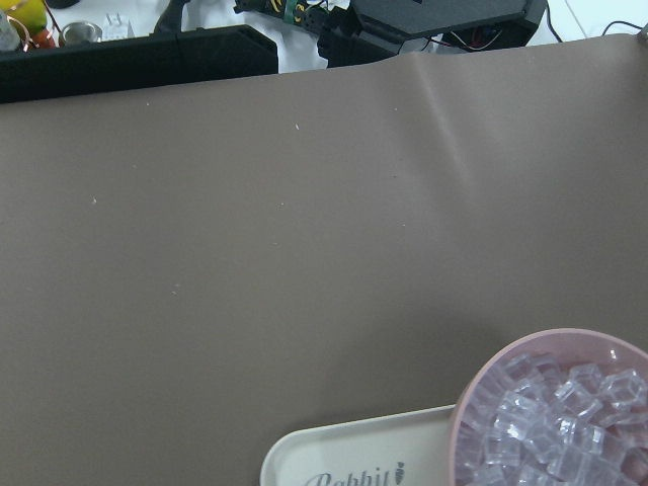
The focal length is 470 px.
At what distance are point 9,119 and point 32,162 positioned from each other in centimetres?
6.1

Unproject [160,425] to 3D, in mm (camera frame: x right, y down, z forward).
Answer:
(-134, 147, 385)

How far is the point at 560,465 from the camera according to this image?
34.1 cm

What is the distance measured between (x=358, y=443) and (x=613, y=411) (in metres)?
0.20

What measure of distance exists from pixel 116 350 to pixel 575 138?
0.53 m

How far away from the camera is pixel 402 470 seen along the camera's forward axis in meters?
0.39

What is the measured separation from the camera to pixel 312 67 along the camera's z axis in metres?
0.66

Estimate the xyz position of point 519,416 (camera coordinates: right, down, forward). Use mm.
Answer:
(146, 128, 351)

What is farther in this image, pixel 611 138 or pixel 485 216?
pixel 611 138

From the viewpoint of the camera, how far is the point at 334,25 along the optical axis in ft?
1.97

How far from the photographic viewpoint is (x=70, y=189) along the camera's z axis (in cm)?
45.8

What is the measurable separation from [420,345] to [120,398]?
0.860 ft

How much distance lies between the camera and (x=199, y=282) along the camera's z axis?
0.43m

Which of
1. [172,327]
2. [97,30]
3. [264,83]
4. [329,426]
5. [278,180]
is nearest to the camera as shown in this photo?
[329,426]

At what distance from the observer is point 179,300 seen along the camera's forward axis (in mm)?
426

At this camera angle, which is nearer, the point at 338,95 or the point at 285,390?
the point at 285,390

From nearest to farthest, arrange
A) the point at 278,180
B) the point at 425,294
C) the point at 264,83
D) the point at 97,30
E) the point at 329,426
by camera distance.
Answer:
the point at 329,426 → the point at 425,294 → the point at 278,180 → the point at 264,83 → the point at 97,30

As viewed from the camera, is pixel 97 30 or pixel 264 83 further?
pixel 97 30

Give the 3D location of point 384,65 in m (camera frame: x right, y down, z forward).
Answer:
(0.070, -0.212, 0.554)

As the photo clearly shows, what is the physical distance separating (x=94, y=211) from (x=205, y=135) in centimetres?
13.4

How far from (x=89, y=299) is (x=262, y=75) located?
11.79 inches

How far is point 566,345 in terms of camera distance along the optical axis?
35.3 centimetres

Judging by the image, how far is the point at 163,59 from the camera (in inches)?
19.63
